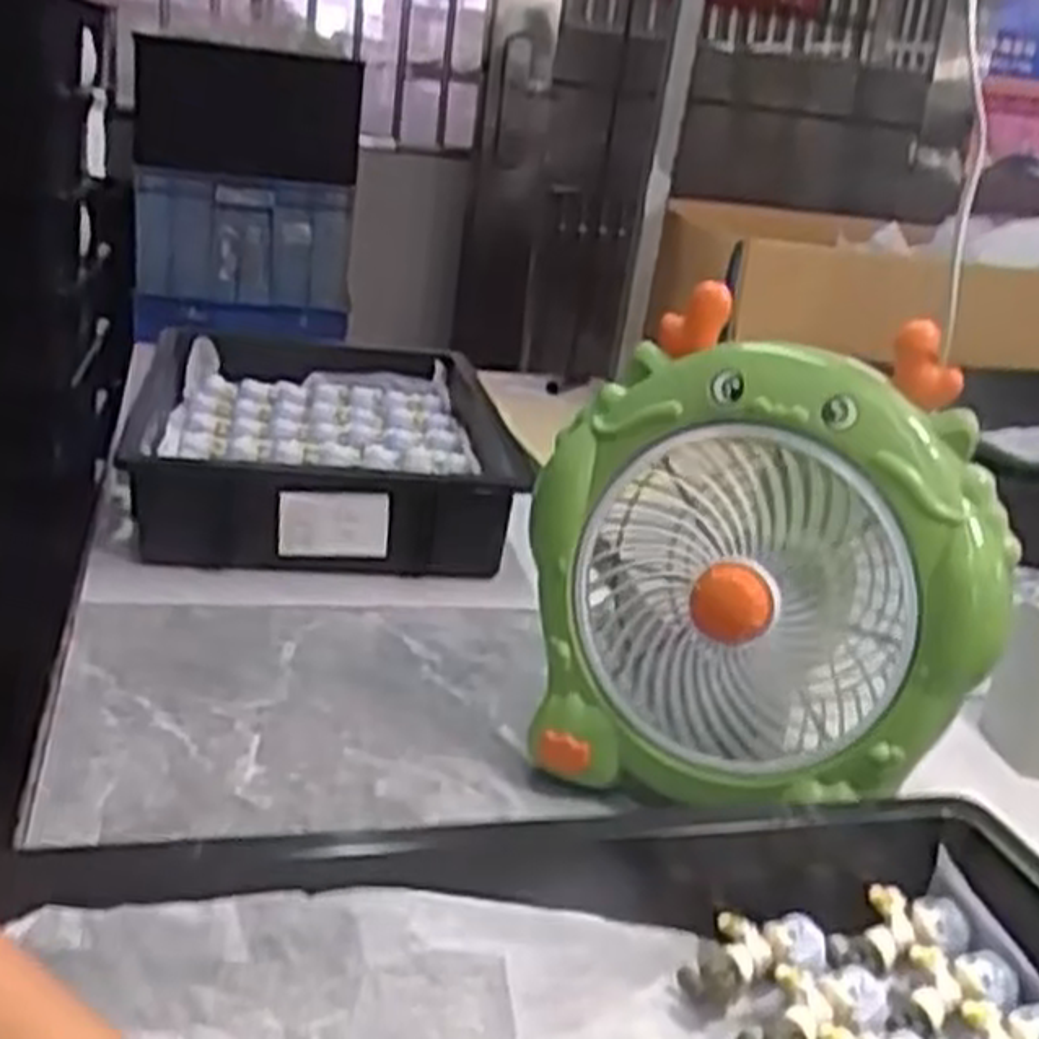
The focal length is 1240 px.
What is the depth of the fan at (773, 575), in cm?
69.8
